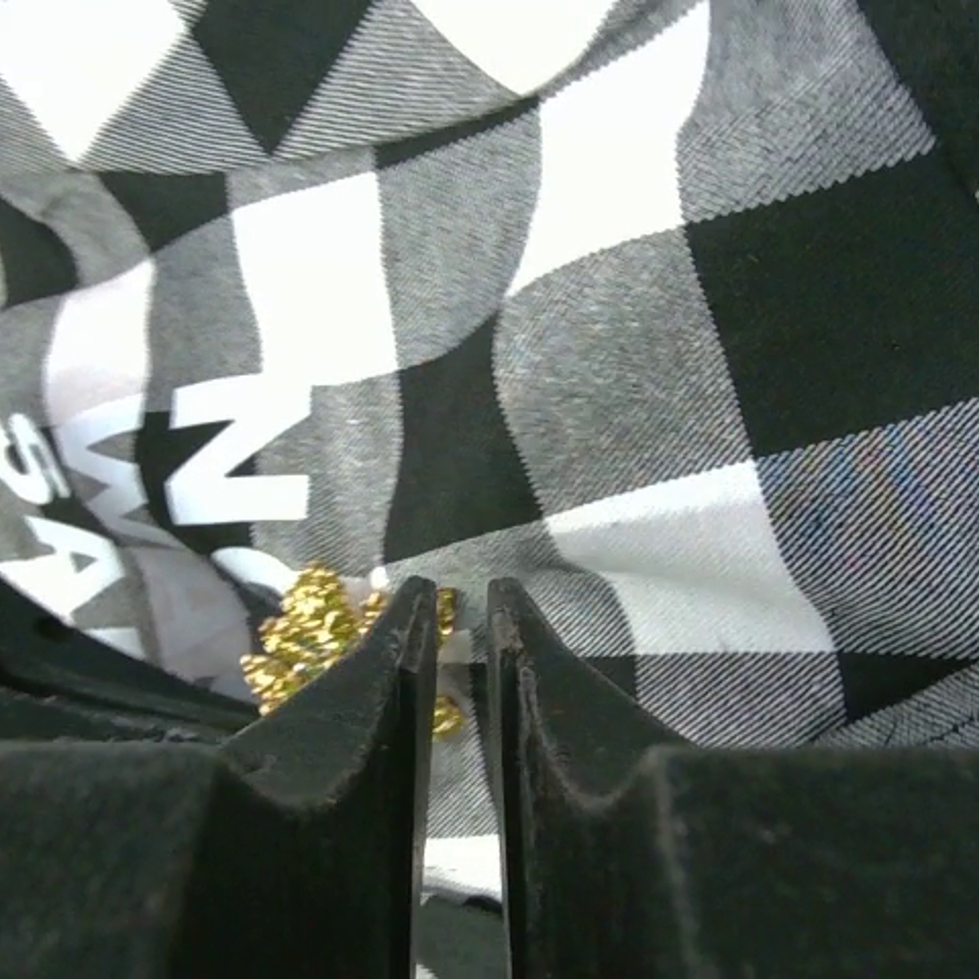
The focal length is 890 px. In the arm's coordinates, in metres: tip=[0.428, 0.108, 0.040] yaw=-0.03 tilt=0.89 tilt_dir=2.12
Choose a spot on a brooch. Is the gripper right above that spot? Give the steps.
Brooch: pixel (300, 625)
Where the gripper would land: (535, 562)
Error right in the image ≈ -0.043 m
Error up in the image ≈ -0.015 m
Image right, in the arm's axes = (cos(yaw), sin(yaw)) = (cos(-0.03), sin(-0.03)) = (1.000, -0.030)
Image up, in the arm's axes = (-sin(yaw), cos(yaw)) = (0.030, 1.000)
Move = error right × image right + error up × image up = -0.043 × (1.000, -0.030) + (-0.015) × (0.030, 1.000) = (-0.043, -0.014) m
Target = tip + move = (0.428, 0.108) + (-0.043, -0.014) = (0.385, 0.094) m
Length of the move = √((-0.043)² + (-0.014)²) = 0.045 m
Lined up (within 0.02 m)? 0.045 ≥ 0.02, so no
